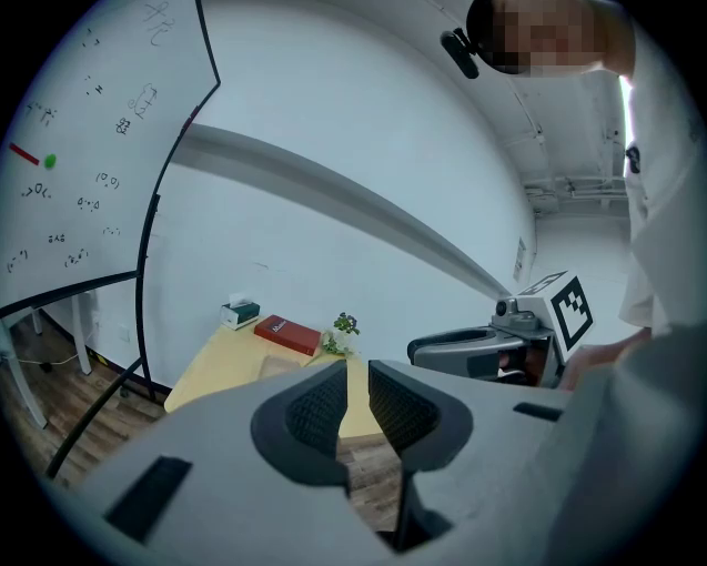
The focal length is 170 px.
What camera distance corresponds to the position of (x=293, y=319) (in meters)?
0.824

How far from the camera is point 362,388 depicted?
1.689 ft

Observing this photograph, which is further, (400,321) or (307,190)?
(400,321)

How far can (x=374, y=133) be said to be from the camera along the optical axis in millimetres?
645

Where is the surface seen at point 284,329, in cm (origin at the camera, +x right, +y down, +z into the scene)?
(-28.5, 19.2, 65.4)

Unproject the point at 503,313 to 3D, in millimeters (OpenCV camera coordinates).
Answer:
(169, 35, 150)

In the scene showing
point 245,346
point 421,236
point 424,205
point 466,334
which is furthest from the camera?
point 421,236

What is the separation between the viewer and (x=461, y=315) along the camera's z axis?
1402mm

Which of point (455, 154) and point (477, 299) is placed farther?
point (477, 299)

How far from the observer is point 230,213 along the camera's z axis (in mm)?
619

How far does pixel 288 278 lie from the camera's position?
0.778 metres

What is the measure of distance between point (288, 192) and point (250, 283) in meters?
0.463

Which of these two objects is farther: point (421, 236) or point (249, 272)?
point (421, 236)

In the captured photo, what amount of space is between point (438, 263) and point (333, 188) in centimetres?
88.6

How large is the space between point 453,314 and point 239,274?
158.9 centimetres

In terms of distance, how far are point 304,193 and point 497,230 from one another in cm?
167.0

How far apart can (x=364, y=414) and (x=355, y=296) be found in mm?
609

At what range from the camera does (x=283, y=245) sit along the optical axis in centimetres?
74.2

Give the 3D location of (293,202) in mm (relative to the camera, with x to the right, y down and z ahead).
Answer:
(-282, -379, 718)

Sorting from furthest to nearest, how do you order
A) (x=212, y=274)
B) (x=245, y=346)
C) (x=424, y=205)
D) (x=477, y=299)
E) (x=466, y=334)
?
(x=477, y=299) → (x=424, y=205) → (x=212, y=274) → (x=245, y=346) → (x=466, y=334)

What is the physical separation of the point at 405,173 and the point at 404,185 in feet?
0.233

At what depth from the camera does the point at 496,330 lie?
0.149 metres

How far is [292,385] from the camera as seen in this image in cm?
7.4
